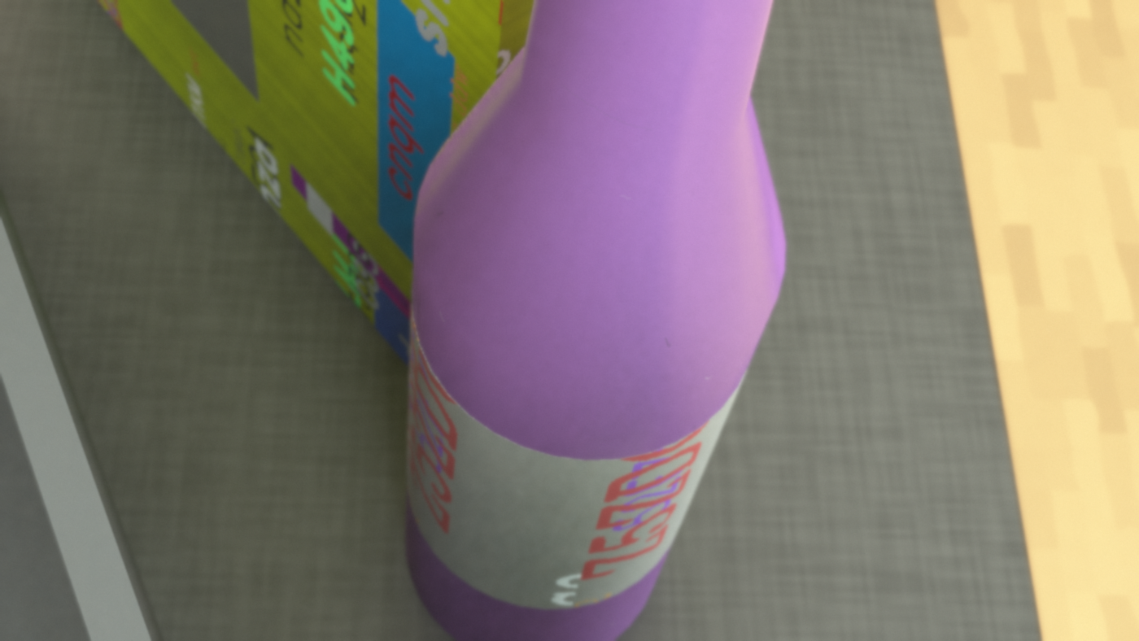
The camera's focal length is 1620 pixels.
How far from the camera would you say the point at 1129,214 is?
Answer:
130.0 centimetres
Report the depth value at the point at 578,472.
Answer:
26.9 centimetres
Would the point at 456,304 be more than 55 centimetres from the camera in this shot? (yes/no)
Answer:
No
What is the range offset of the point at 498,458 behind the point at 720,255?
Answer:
3.9 centimetres
